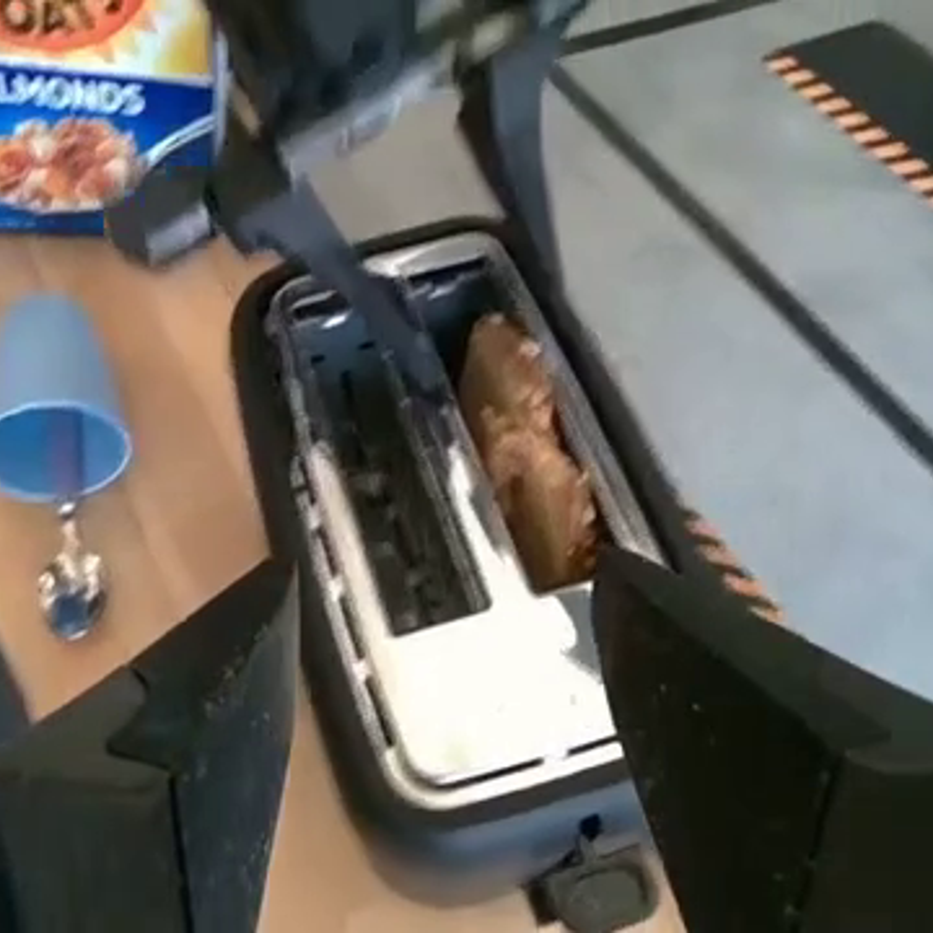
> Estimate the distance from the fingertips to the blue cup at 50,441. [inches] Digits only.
16.2
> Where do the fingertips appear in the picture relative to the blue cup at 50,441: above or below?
below
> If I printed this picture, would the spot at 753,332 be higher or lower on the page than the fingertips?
higher
